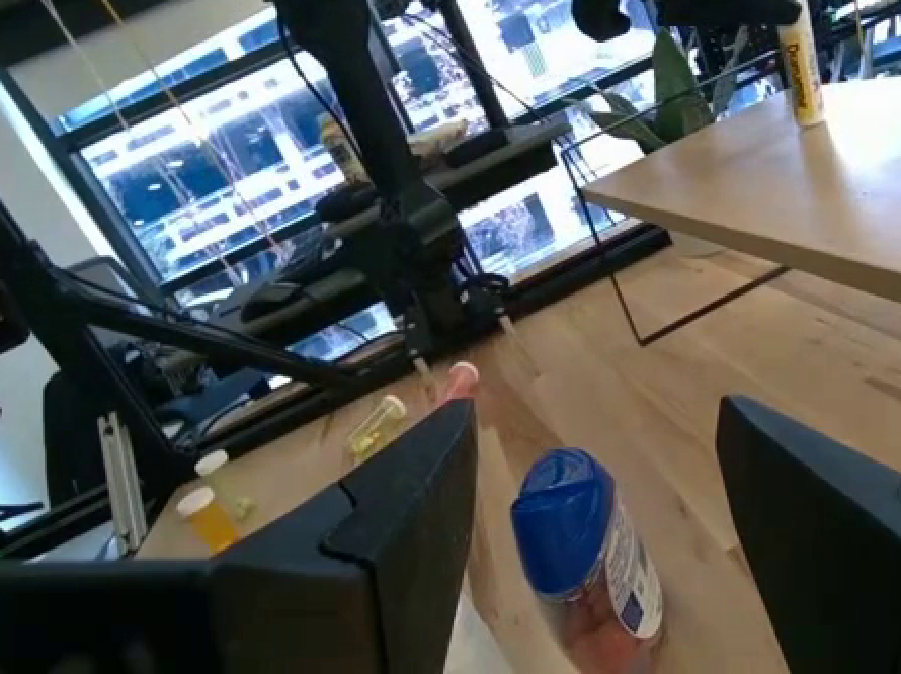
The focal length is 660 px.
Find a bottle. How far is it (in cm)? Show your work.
Location: (588, 569)
Edges: (537, 590), (640, 542)
Size in the image = √((640 - 537)² + (590 - 542)²) = 114 px
Real size ≈ 4.9 cm
Distance = focal length · real size / size in the image = 660 · 4.9 / 114 = 28.4 cm
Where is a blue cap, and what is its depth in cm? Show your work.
Location: (561, 511)
Edges: (561, 450), (561, 594)
Size in the image = 594 - 450 = 144 px
Real size ≈ 5.7 cm
Distance = focal length · real size / size in the image = 660 · 5.7 / 144 = 26.1 cm
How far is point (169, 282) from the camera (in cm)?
300.2
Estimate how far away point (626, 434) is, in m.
0.450
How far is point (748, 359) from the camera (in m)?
0.474
